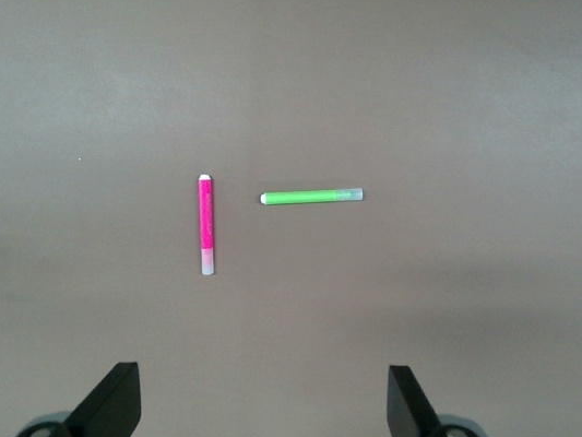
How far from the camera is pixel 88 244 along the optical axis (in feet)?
1.884

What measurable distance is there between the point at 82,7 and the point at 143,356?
468 mm

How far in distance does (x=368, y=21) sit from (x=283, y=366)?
1.552 feet

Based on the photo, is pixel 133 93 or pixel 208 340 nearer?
pixel 133 93

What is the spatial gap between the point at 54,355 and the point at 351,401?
427mm

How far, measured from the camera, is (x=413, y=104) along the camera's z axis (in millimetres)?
542

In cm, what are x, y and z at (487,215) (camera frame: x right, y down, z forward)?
(26.3, -0.3, 55.9)

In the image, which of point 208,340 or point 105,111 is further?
point 208,340

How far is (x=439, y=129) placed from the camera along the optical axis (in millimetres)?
545

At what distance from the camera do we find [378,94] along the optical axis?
1.775 ft

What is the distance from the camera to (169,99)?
546mm

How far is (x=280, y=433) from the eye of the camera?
1.993 ft

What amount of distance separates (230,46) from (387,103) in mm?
211

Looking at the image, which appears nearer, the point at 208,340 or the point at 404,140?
the point at 404,140

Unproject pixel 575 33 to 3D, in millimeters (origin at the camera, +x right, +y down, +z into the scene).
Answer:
(360, -234, 526)

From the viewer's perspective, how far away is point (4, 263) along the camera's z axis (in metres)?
0.580

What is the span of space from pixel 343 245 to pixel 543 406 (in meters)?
0.376

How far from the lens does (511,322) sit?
1.897 ft

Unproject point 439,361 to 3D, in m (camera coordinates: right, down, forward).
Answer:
(0.209, 0.201, 0.588)

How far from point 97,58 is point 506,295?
2.054ft

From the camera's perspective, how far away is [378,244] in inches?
22.32
